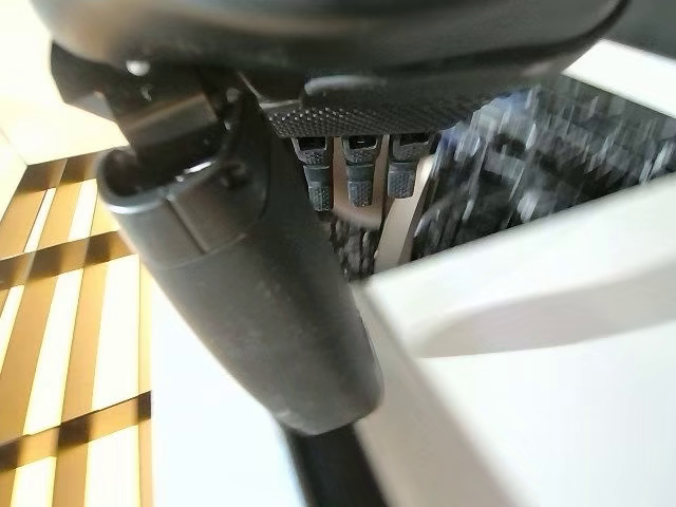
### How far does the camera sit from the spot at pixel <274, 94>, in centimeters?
Approx. 6.1 centimeters.

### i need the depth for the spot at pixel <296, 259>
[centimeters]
Approx. 6.7 centimeters.

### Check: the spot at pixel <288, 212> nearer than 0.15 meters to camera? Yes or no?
Yes.

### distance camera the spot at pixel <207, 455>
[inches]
Approx. 5.2 inches.

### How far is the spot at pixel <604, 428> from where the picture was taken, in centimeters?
Approx. 14.0 centimeters.

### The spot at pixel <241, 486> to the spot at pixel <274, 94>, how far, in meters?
Approx. 0.134 meters.

